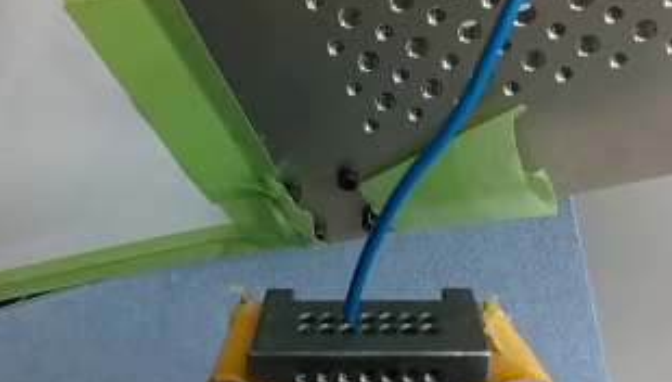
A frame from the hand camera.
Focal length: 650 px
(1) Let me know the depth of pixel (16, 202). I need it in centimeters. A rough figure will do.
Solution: Close to 35 cm.
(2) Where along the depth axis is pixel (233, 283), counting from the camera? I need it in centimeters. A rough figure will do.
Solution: Maybe 39 cm.
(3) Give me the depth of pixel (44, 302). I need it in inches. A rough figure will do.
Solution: Roughly 16 in from the viewpoint.
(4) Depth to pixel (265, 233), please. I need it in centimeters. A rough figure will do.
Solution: The camera is 35 cm from pixel (265, 233).
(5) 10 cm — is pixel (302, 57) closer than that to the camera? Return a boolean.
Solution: False
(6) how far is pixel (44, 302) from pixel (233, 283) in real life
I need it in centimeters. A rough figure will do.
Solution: About 12 cm.
